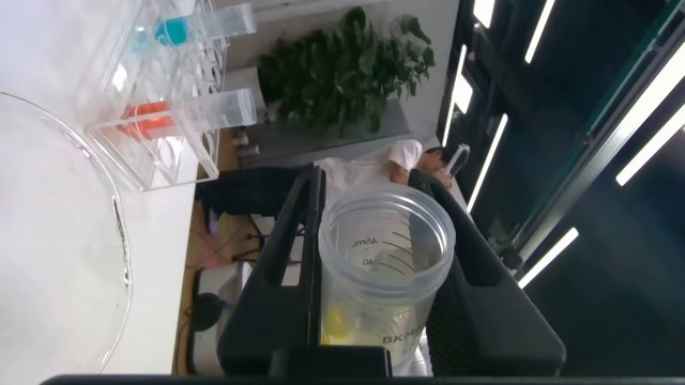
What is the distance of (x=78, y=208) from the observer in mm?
247

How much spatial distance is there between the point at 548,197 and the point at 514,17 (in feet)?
6.807

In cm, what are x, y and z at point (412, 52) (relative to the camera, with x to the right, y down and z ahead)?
(65.0, -127.8, 309.2)

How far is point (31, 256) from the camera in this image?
20.4 centimetres

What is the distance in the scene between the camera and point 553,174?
149.15 inches

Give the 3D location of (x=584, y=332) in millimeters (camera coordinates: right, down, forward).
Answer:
(2753, 1529, 3858)

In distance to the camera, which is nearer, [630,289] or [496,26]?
[630,289]

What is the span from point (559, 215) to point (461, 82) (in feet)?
7.072

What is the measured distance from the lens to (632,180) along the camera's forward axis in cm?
312.3

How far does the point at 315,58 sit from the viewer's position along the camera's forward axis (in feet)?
9.030

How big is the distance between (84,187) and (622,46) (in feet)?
12.579

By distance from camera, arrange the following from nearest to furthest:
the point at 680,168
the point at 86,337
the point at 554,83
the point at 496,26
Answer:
the point at 86,337
the point at 680,168
the point at 554,83
the point at 496,26

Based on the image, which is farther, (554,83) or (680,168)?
(554,83)

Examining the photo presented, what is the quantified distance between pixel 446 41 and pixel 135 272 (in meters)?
3.722

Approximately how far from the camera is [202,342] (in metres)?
1.733

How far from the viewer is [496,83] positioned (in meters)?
4.468

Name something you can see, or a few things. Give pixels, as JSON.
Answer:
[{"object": "tube", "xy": [386, 279]}]

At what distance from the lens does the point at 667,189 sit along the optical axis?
285.2 cm
